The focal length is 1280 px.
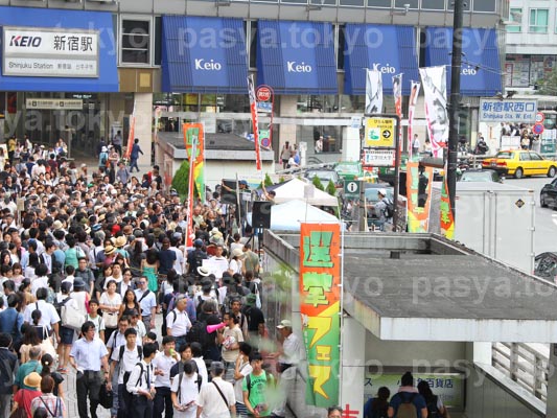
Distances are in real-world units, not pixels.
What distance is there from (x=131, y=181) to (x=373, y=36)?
24.2m

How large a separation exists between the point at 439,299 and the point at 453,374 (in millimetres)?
3089

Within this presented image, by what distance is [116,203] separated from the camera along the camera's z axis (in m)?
28.5

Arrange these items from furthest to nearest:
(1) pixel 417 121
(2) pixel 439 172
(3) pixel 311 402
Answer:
(1) pixel 417 121 > (2) pixel 439 172 > (3) pixel 311 402

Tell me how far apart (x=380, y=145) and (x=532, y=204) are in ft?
26.4

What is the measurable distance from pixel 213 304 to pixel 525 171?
132 ft

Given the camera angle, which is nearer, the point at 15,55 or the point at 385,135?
the point at 385,135

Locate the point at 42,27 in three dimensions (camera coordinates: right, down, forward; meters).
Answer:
(-9.08, -6.97, 49.14)

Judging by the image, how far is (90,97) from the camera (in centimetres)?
5242

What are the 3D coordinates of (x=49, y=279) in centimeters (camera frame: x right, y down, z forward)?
(-312, 96, 1743)

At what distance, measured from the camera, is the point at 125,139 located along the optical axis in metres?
52.9

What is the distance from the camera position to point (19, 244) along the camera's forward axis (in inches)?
773

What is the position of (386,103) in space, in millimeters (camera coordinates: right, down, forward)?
(5127, -5002, 60869)

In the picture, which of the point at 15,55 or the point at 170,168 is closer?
the point at 170,168

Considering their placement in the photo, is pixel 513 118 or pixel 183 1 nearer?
pixel 513 118

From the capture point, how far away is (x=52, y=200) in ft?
87.0

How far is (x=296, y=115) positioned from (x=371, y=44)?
4638 millimetres

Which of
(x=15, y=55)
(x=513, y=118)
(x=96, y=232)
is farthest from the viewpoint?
(x=15, y=55)

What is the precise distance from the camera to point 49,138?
51.6m

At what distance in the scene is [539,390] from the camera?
1436 centimetres

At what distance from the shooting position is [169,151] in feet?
132

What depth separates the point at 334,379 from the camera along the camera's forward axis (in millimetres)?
13281

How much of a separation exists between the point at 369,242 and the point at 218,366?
5961mm
